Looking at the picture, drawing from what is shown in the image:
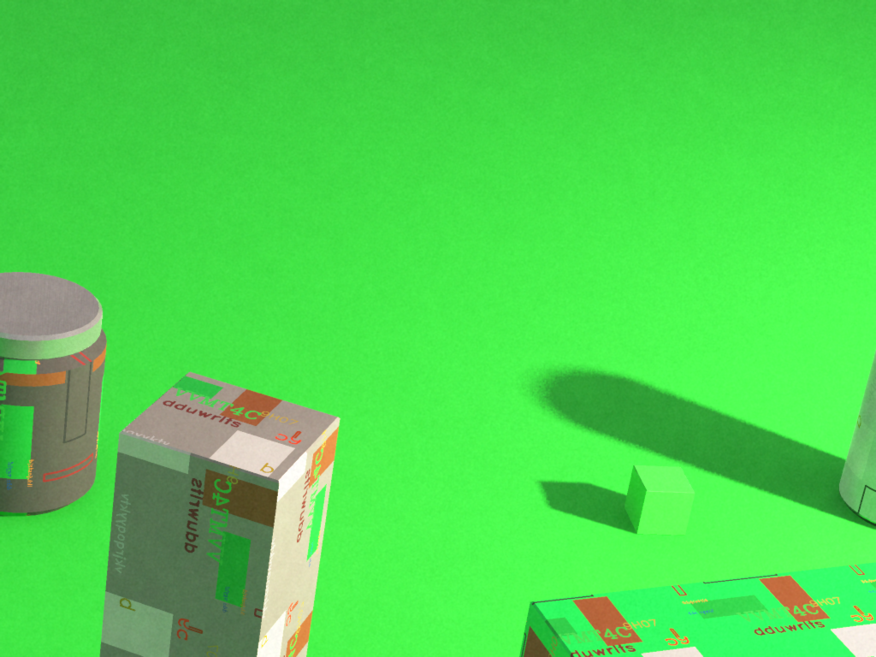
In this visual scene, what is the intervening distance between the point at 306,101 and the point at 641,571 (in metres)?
0.74

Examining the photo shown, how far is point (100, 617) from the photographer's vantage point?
3.357 feet

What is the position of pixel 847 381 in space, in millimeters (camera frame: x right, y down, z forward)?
(289, 37, 1407)

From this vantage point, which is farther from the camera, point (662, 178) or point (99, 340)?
point (662, 178)

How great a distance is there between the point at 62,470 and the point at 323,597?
0.16 meters

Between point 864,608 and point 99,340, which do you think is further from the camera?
point 99,340

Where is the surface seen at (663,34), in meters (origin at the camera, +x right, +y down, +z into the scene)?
(0.238, -0.310, 2.106)

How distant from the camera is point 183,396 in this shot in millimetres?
831

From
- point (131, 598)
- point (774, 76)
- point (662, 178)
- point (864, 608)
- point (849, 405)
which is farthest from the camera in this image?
point (774, 76)

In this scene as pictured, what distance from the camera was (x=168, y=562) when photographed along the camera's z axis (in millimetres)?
813

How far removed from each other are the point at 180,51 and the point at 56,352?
821 mm

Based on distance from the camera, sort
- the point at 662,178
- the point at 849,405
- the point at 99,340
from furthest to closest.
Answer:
the point at 662,178, the point at 849,405, the point at 99,340

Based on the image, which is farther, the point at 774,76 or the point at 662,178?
the point at 774,76

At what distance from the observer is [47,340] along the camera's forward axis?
1050mm

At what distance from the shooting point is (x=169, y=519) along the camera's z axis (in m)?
0.81

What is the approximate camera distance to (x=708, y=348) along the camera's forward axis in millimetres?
1422

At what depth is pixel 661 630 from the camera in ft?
2.35

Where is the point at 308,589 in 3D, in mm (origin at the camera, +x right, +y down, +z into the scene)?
(-56, 113, 861)

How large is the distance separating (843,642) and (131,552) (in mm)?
289

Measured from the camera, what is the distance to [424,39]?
6.464 ft

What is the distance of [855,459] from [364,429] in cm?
30.3

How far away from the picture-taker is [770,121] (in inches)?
74.82

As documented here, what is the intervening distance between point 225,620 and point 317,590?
261mm
